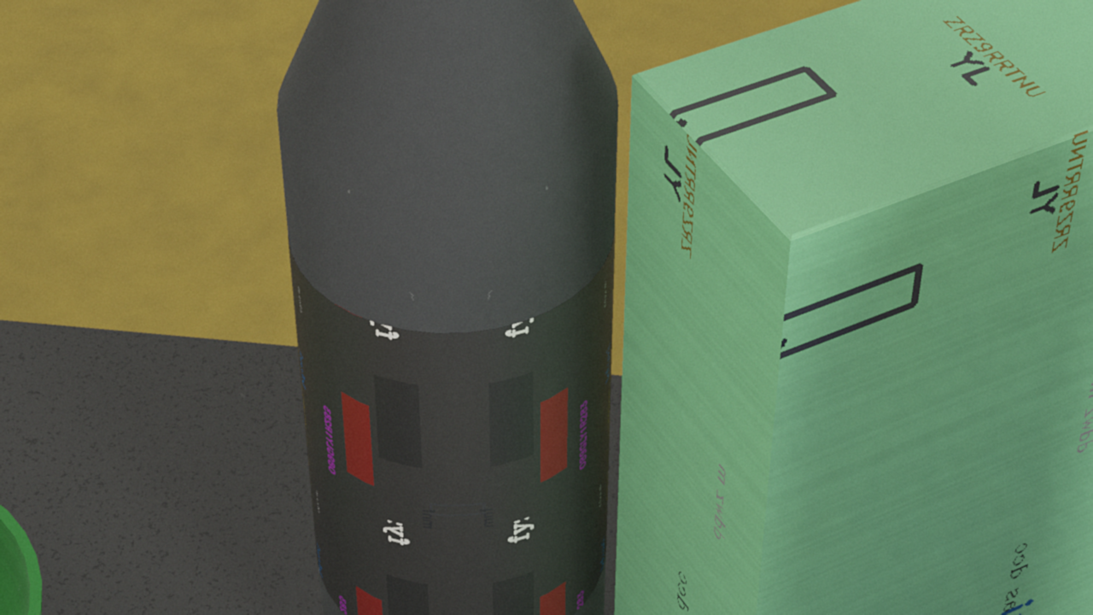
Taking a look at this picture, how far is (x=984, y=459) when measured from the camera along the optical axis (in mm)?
533

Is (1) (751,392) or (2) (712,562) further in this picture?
(2) (712,562)

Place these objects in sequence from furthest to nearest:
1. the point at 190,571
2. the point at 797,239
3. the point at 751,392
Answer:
the point at 190,571 > the point at 751,392 > the point at 797,239

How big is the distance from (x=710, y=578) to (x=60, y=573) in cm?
22.0

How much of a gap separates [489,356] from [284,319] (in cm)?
160.7

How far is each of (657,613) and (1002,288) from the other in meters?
0.132

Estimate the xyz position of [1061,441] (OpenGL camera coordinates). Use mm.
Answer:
(117, -30, -544)

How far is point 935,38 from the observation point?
502 mm

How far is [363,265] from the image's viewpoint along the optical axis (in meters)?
0.522

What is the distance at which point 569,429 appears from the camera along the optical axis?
1.856 ft

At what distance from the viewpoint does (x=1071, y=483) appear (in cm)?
55.7

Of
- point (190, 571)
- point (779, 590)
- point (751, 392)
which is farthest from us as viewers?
point (190, 571)

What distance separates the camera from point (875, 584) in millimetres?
542

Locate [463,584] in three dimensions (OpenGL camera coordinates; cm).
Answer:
(-2.0, -6.8, -58.5)

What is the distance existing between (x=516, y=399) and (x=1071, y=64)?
5.72 inches

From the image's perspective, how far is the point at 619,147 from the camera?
231.3 centimetres

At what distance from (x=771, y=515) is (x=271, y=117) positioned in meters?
1.883

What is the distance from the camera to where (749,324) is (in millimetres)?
481

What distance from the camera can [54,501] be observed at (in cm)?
69.7

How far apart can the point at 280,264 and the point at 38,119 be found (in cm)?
33.4

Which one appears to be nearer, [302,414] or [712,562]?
[712,562]

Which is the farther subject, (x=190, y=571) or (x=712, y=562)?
(x=190, y=571)

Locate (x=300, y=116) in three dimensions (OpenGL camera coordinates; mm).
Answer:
(-53, 41, -517)
